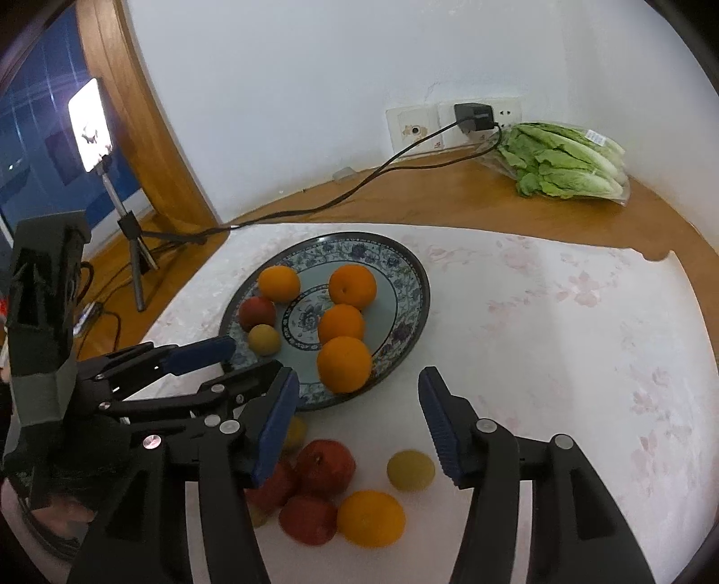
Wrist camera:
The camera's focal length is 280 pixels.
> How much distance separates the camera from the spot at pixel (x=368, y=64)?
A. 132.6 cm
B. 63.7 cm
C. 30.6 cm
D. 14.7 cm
C.
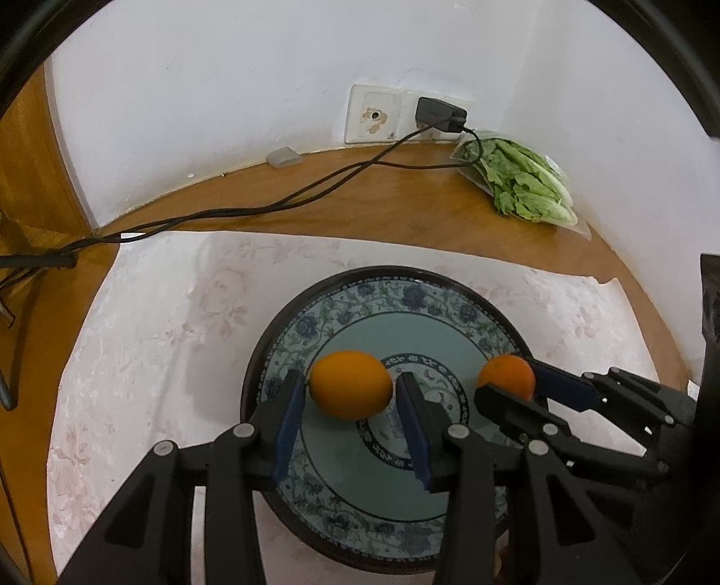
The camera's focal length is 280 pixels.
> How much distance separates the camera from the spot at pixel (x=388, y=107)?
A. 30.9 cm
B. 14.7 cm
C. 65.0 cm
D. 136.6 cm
A.
